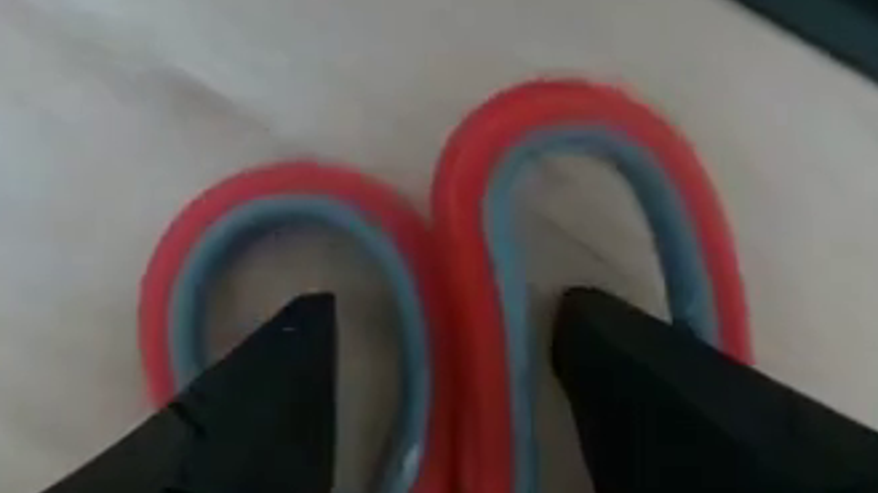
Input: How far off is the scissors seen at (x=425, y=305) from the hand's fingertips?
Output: ~3.0 centimetres
